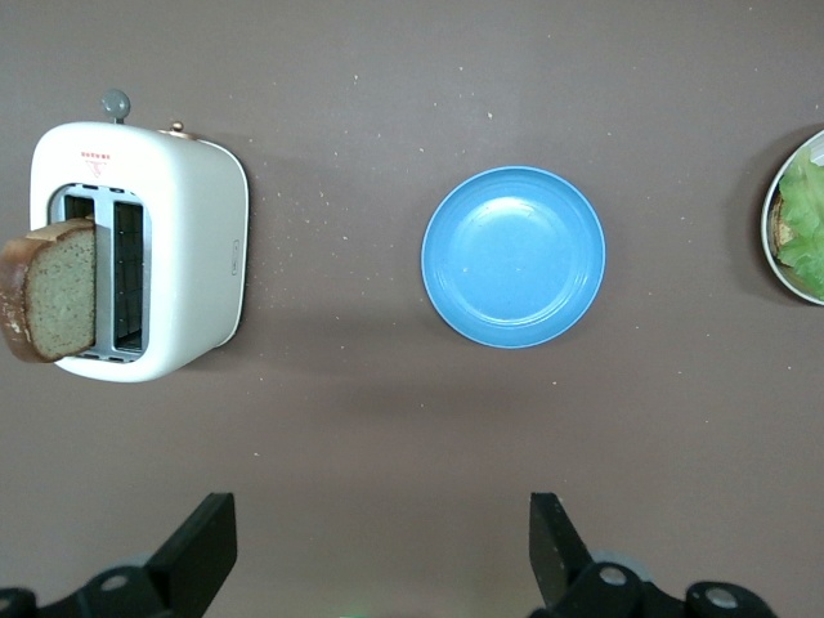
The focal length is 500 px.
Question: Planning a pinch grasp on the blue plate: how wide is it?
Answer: Something like 198 mm.

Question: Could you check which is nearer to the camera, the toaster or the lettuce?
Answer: The toaster sits closer.

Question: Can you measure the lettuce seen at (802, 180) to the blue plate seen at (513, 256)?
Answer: approx 302 mm

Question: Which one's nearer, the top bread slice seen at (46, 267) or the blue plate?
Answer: The top bread slice.

